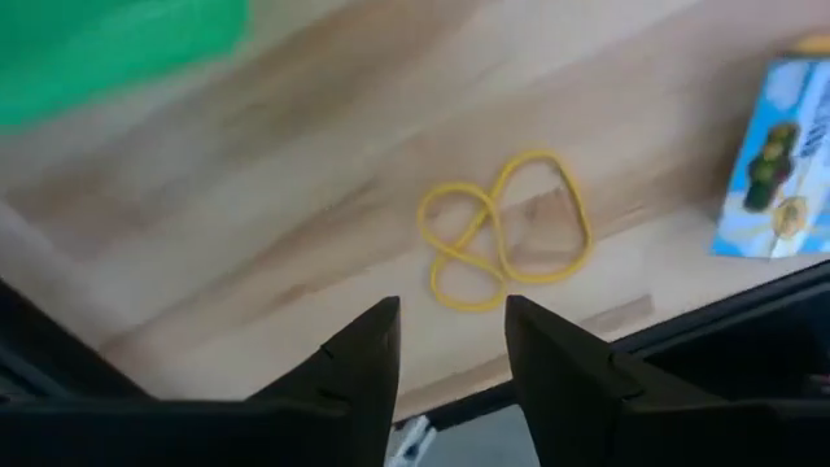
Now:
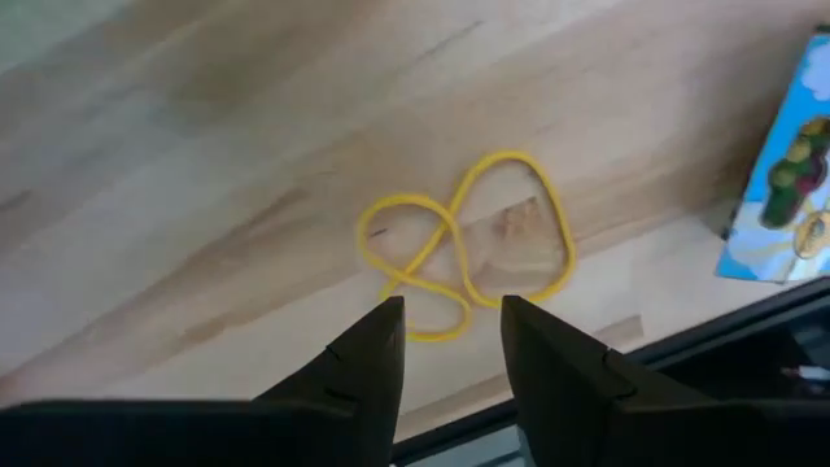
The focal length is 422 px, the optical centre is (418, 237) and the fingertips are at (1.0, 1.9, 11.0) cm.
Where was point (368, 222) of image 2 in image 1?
[427, 205]
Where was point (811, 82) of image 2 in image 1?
[773, 95]
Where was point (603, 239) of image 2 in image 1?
[616, 225]
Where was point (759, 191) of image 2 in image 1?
[740, 182]
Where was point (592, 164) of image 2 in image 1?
[604, 162]
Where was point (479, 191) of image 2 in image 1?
[514, 182]
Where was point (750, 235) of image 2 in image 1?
[736, 219]
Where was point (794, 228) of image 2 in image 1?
[772, 212]
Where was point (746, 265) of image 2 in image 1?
[734, 244]
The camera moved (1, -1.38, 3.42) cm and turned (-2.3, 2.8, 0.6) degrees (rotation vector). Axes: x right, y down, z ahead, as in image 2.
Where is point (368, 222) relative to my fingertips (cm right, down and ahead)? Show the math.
Same point in image 1: (427, 205)
Lens distortion: small
With the camera's turn undone = (427, 205) rotated by (2.3, -2.8, -0.6) degrees = (406, 188)
Parallax in x = 406 - 368 = 38 px
Pixels from centre = 406 - 418 = -12 px
Depth = (focal length × move right - pixels from centre × move ahead) / parallax = (422 × 1 - (-12) × 3.42) / 38 = (422 - (-41.04)) / 38 = 463.04 / 38 = 12.2 cm
Right of the camera = (x - centre x) × depth / focal length = (368 - 418) × 12.2 / 422 = -1.4 cm
Down from the camera = (y - centre y) × depth / focal length = (222 - 237) × 12.2 / 422 = -0.4 cm
Offset = (right, down, depth) - fingertips = (-1.4, -0.4, 12.2) - (1.0, 1.9, 11.0) = (-2.4, -2.3, 1.2) cm
Is that point where the fingertips would close? no
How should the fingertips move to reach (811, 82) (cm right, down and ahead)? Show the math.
Same point in image 1: (773, 95)
Lens distortion: small
With the camera's turn undone = (773, 95) rotated by (2.3, -2.8, -0.6) degrees = (742, 78)
Parallax in x = 742 - 811 = -69 px
Pixels from centre = 742 - 418 = 324 px
Depth = (focal length × move right - pixels from centre × move ahead) / parallax = (422 × 1 - 324 × 3.42) / (-69) = (422 - 1108.08) / (-69) = -686.08 / (-69) = 9.9 cm
Right of the camera = (x - centre x) × depth / focal length = (811 - 418) × 9.9 / 422 = 9.2 cm
Down from the camera = (y - centre y) × depth / focal length = (82 - 237) × 9.9 / 422 = -3.6 cm
Offset = (right, down, depth) - fingertips = (9.2, -3.6, 9.9) - (1.0, 1.9, 11.0) = (8.2, -5.5, -1.1) cm
Is that point where the fingertips would close? no
